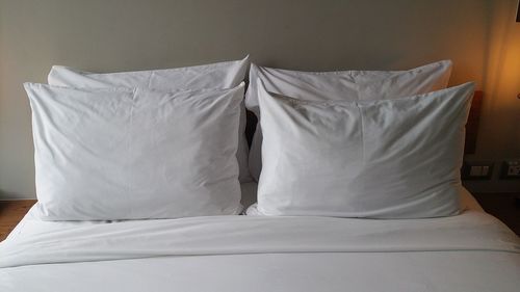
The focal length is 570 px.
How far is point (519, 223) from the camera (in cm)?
235.1
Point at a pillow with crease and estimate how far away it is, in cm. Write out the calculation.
Position in the image: (362, 156)
Edge pixels: (264, 162), (462, 148)
Span in the image = √((462 - 264)² + (162 - 148)²) = 198 px
Actual span ≈ 65.0 cm
Depth = focal length · actual span / span in the image = 570 · 65.0 / 198 = 187.1 cm
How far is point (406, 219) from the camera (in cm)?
189.2
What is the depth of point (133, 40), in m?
2.25
